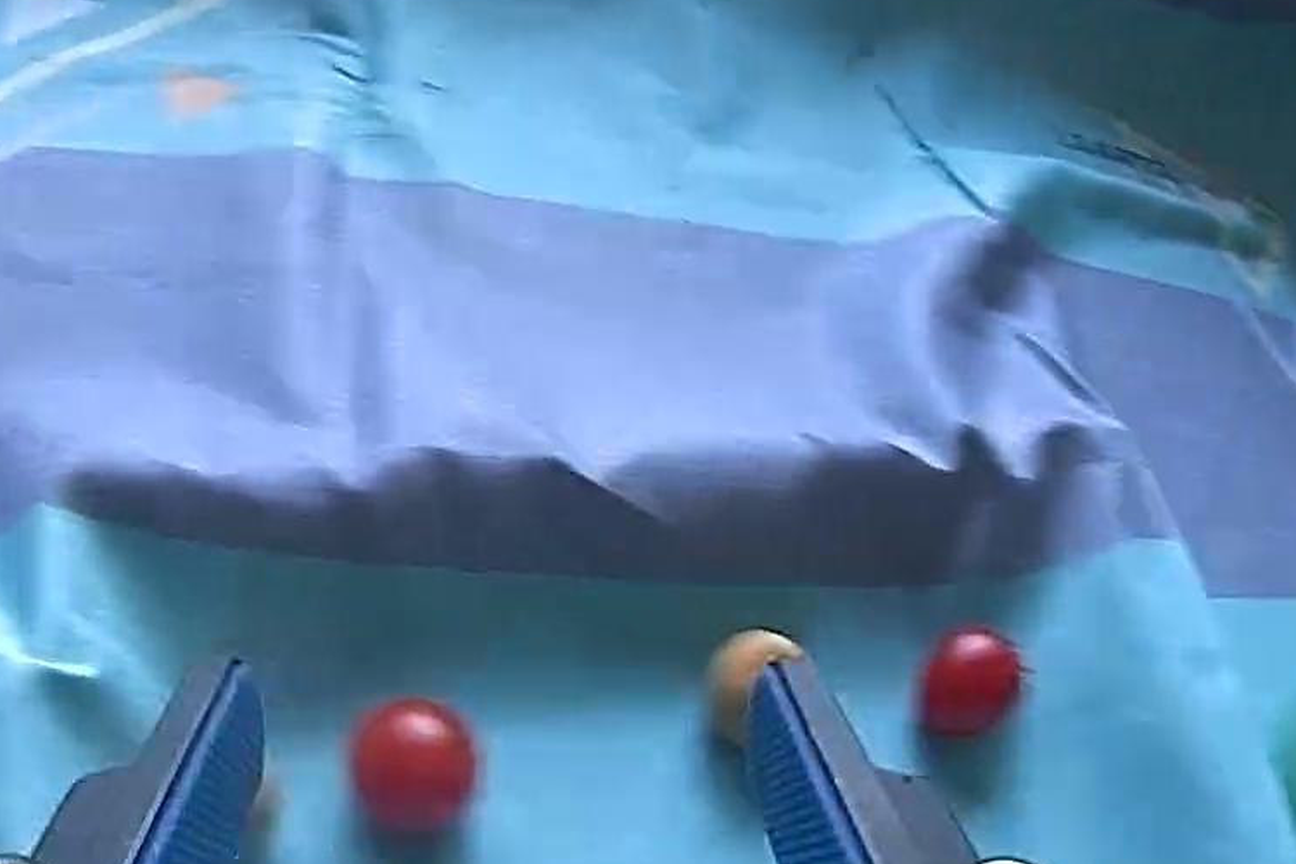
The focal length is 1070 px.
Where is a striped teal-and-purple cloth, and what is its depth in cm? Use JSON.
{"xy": [343, 251], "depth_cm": 30.9}
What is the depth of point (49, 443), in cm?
22.4
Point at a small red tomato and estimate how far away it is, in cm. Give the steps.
Location: (412, 761)
Edges: (348, 768), (477, 768)
Span in the image = 477 - 348 = 129 px
Actual span ≈ 2.6 cm
Depth = focal length · actual span / span in the image = 1070 · 2.6 / 129 = 21.6 cm
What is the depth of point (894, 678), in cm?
25.7
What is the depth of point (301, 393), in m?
0.26
